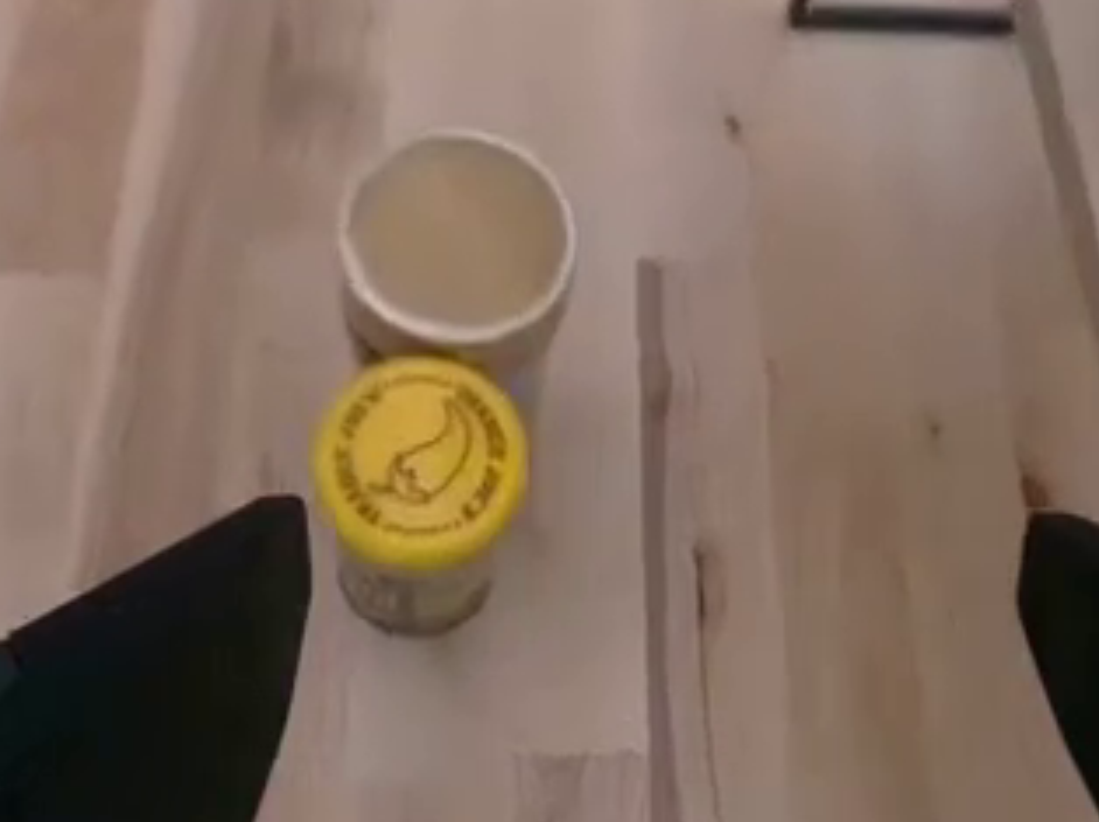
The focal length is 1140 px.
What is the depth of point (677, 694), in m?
0.35
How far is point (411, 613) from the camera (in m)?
0.32
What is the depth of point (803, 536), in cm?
37.0
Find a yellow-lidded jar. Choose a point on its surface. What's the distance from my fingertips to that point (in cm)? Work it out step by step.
Where the fingertips would meet: at (677, 560), depth ≈ 10.9 cm
Yellow-lidded jar: at (425, 438), depth ≈ 25.3 cm
Forward = object depth - fingertip depth = 25.3 - 10.9 = 14.4 cm
Right of the fingertips ≈ -4.2 cm
Down from the fingertips ≈ -0.2 cm
Total distance = √(forward² + right² + down²) = √(14.4² + (-4.2)² + (-0.2)²) = 15.0 cm
